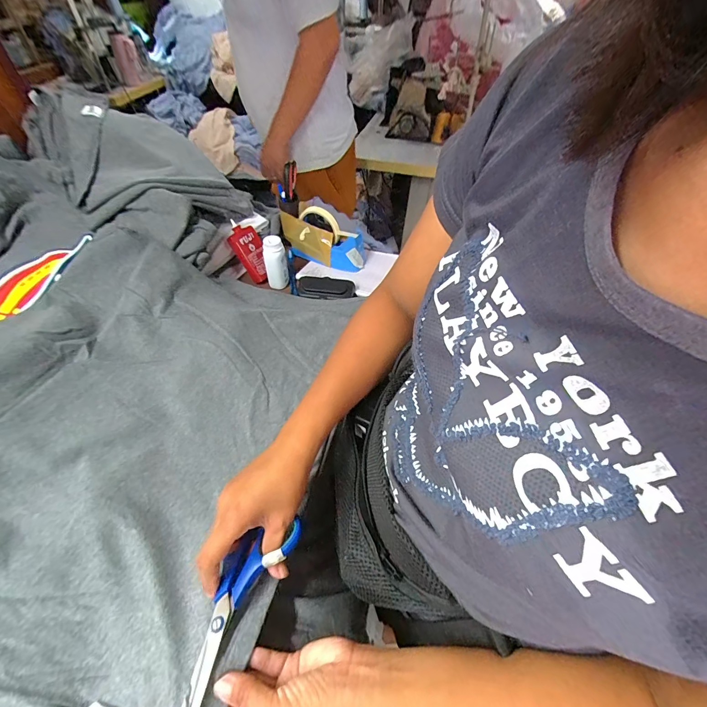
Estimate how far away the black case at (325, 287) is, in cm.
65.6
